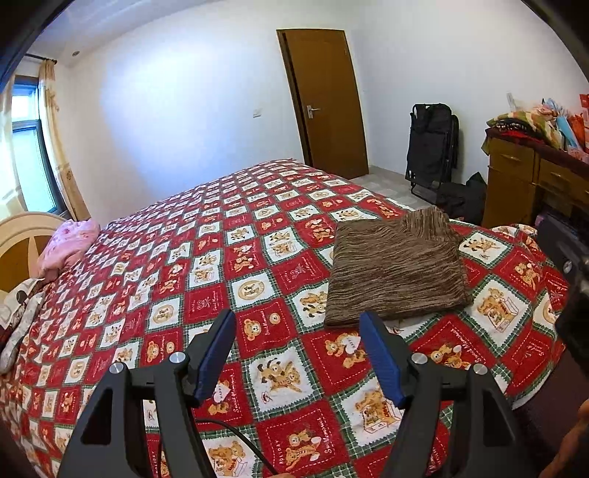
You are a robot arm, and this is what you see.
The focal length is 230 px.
From the camera's viewpoint, is the spot at (300,221) closer in than the spot at (228,397)? Answer yes or no. No.
Check: the spot at (416,227) nearer than 0.9 metres to camera? Answer yes or no. Yes.
Who's closer to the camera, the spot at (396,387) or the spot at (341,84)? The spot at (396,387).
Checking: how far is the spot at (396,387) from the spot at (228,397)? 0.260 metres.
From the camera, how far is the spot at (108,255)? 0.774 metres.
Depth reading at the spot at (398,117)? 2.009 metres.
